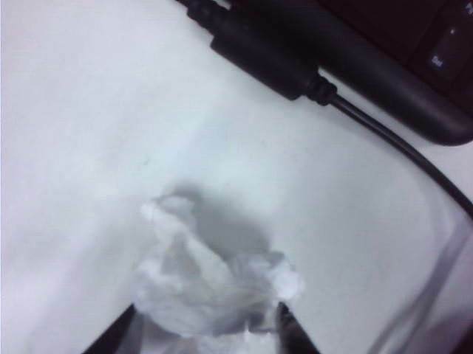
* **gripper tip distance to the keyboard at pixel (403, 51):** 10.2 cm
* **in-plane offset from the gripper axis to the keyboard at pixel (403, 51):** right: 6.2 cm and up: 5.8 cm
